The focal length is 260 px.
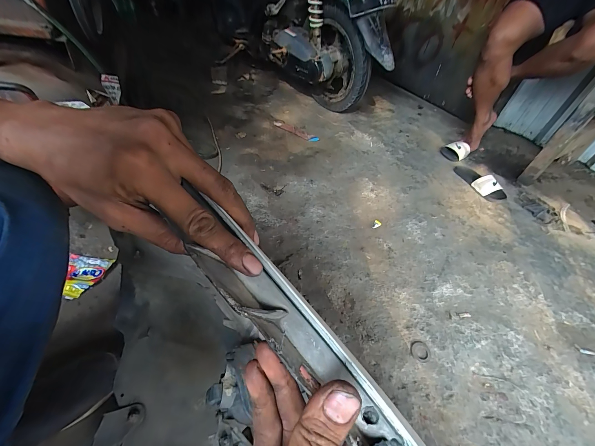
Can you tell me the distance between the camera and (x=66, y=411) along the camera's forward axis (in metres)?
0.450

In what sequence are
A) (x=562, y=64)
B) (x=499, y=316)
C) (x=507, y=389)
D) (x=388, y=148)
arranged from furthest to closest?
1. (x=388, y=148)
2. (x=562, y=64)
3. (x=499, y=316)
4. (x=507, y=389)

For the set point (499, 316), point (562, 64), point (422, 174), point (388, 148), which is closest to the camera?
point (499, 316)

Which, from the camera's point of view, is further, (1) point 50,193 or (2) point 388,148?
(2) point 388,148

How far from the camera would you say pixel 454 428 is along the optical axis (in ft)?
1.666

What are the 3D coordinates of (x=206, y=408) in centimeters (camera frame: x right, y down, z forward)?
(-16.6, 33.9, 47.7)

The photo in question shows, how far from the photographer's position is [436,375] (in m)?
0.574

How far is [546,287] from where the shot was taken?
0.774 meters

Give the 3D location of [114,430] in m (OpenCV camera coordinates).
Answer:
(-0.308, 0.349, 0.440)

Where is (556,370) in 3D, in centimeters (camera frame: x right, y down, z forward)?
(60.7, 34.5, 61.2)

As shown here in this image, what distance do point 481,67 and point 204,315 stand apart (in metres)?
1.234

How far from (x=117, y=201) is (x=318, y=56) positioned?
1.359 m

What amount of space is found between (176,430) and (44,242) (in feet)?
1.306

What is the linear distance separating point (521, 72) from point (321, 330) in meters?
1.352

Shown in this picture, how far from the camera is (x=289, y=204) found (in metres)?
0.956

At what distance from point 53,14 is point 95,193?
2.254 ft

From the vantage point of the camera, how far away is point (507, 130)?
1.534 m

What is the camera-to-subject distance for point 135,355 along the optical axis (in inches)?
20.19

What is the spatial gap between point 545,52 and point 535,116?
2.099 ft

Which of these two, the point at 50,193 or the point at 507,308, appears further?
the point at 507,308

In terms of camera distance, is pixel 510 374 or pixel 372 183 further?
pixel 372 183

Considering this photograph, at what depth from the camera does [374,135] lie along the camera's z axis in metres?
1.367

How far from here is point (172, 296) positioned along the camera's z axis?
53.4cm
